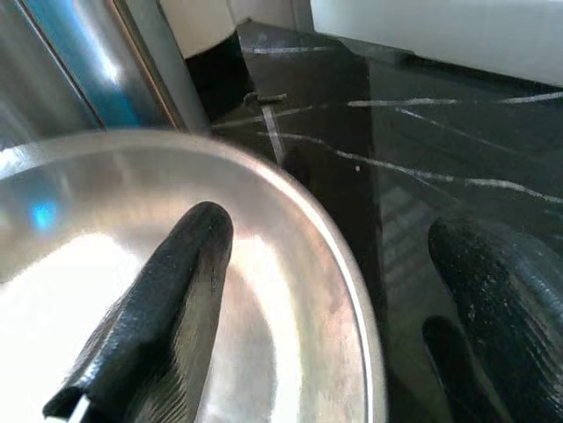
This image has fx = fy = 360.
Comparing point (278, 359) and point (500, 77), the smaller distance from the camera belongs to point (278, 359).
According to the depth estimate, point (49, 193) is 0.148 meters from the camera.
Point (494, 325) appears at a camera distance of 0.070 meters.
